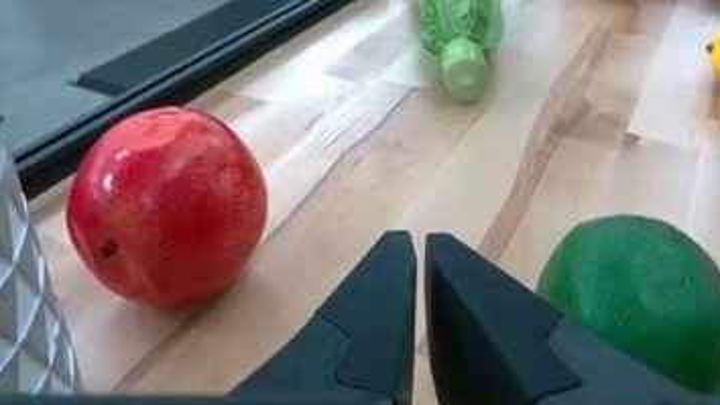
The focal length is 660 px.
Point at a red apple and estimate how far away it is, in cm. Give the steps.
Location: (165, 212)
Endpoints: (99, 140), (237, 278)
Span in pixels = √((237 - 99)² + (278 - 140)²) = 195 px
Physical span ≈ 8.1 cm
Depth = focal length · physical span / span in pixels = 660 · 8.1 / 195 = 27.4 cm
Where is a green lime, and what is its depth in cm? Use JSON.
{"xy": [631, 279], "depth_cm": 21.2}
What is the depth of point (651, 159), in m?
0.390
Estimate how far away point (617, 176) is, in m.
0.376
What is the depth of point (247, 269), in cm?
30.6
